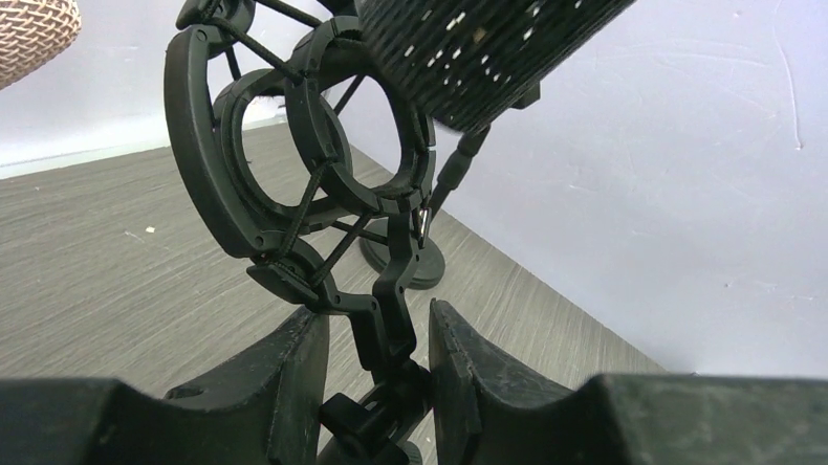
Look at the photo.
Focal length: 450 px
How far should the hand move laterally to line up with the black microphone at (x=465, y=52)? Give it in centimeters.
right 1.8cm
